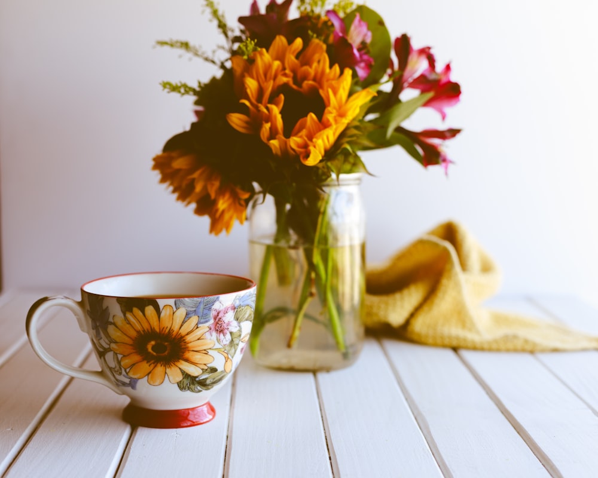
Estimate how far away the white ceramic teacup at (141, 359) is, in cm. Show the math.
Opposite edges: (25, 329), (251, 329)
True size ≈ 15.8 cm
Size in the image = 251 - 25 = 226 px
Focal length ≈ 660 px
Depth = focal length * true size / size in the image = 660 * 15.8 / 226 = 46.1 cm
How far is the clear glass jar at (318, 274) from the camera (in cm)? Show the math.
Opposite edges: (341, 174), (340, 368)
True size ≈ 18.3 cm
Size in the image = sqrt((341 - 340)^2 + (368 - 174)^2) = 194 px
Depth = focal length * true size / size in the image = 660 * 18.3 / 194 = 62.3 cm
